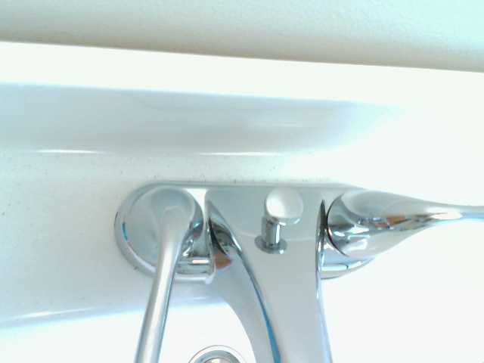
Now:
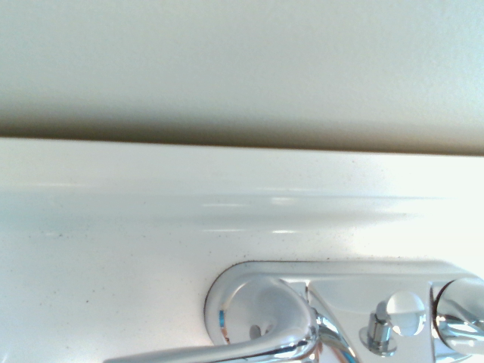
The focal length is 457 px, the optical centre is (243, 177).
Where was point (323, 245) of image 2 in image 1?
[231, 169]
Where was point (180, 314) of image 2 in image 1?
[94, 228]
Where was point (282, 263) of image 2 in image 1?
[191, 184]
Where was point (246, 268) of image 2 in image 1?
[155, 187]
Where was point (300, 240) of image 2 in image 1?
[209, 163]
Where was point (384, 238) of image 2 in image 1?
[289, 164]
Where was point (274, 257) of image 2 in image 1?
[184, 179]
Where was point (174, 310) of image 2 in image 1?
[88, 224]
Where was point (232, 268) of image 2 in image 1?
[143, 187]
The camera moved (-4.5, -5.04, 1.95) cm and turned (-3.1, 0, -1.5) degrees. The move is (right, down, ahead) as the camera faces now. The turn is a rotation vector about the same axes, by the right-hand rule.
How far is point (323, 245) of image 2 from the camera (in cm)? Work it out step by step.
In image 1: (231, 169)
Lens distortion: small
Without the rotation = (231, 169) rotated by (3.1, 0, 1.5) degrees = (232, 144)
Disparity in y = 144 - 245 = -101 px
Pixels from centre = 144 - 177 = -33 px
Depth = (focal length * move down - pixels from centre * move ahead) / disparity = (457 * (-5.04) - (-33) * 1.95) / (-101) = (-2303.28 - (-64.35)) / (-101) = -2238.93 / (-101) = 22.2 cm
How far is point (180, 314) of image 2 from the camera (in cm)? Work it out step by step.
In image 1: (94, 228)
Lens distortion: small
Without the rotation = (94, 228) rotated by (3.1, 0, 1.5) degrees = (94, 199)
Disparity in y = 199 - 314 = -115 px
Pixels from centre = 199 - 177 = 22 px
Depth = (focal length * move down - pixels from centre * move ahead) / disparity = (457 * (-5.04) - 22 * 1.95) / (-115) = (-2303.28 - 42.9) / (-115) = -2346.18 / (-115) = 20.4 cm
